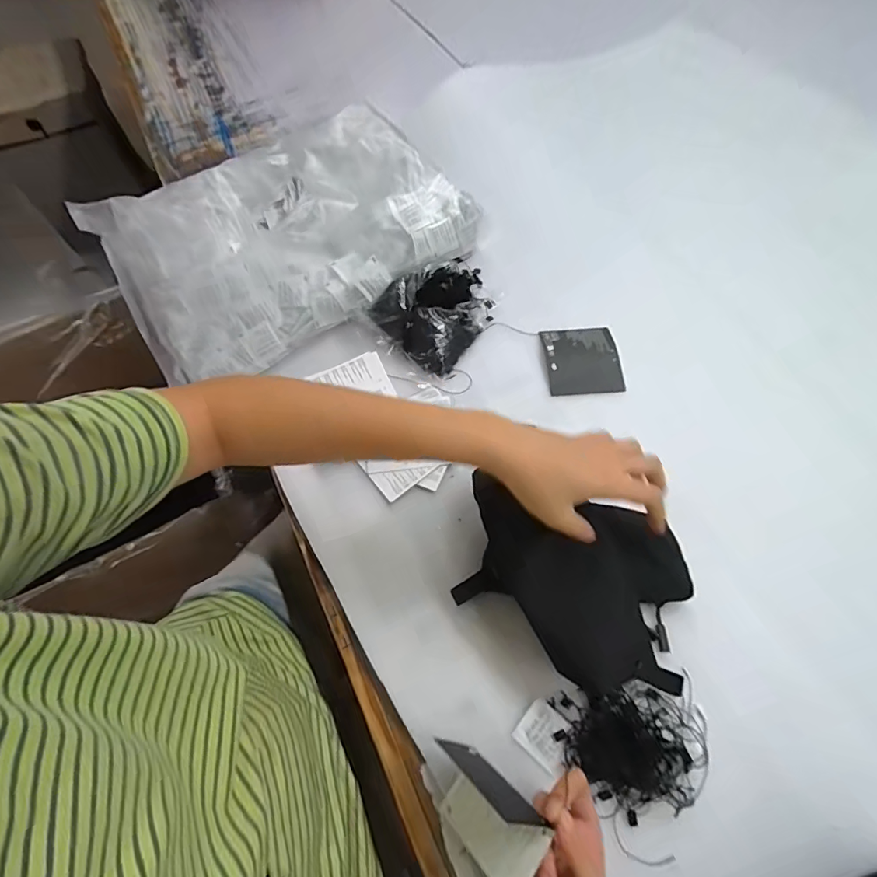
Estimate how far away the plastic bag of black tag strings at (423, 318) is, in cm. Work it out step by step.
Endpoints: (478, 267), (407, 359)
Actual size: about 14.4 cm
Size in pixels = sqrt((478 - 407)^2 + (359 - 267)^2) = 116 px
Focal length: about 460 px
Depth = focal length * actual size / size in pixels = 460 * 14.4 / 116 = 57.1 cm
